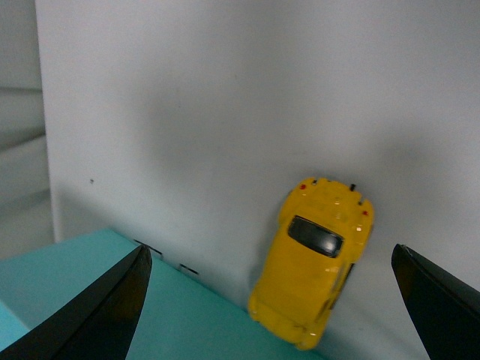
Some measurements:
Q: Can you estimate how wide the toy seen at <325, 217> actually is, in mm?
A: 40 mm
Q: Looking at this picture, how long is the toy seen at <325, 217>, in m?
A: 0.089 m
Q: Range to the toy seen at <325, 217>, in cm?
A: 14.2 cm
